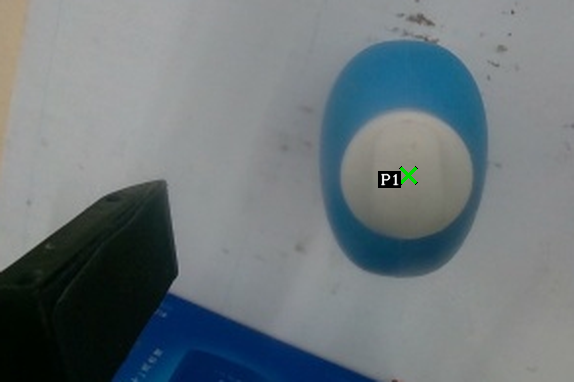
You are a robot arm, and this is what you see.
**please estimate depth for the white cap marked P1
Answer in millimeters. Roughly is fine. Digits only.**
97

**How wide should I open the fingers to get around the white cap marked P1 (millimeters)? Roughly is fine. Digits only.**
32

